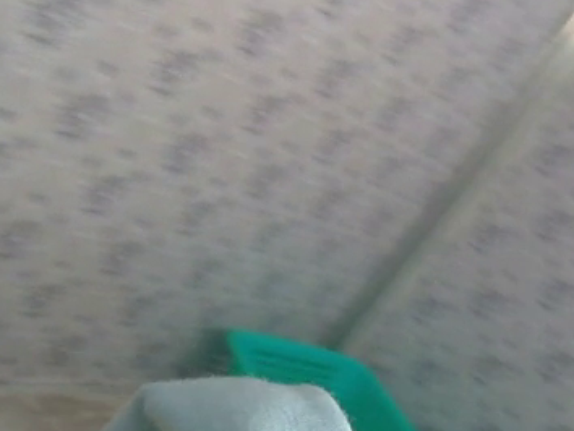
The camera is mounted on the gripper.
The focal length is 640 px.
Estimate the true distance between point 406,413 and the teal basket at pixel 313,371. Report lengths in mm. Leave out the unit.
145

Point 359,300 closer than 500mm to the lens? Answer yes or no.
No

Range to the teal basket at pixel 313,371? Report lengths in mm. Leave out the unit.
876

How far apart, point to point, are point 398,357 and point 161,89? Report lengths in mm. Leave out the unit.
554

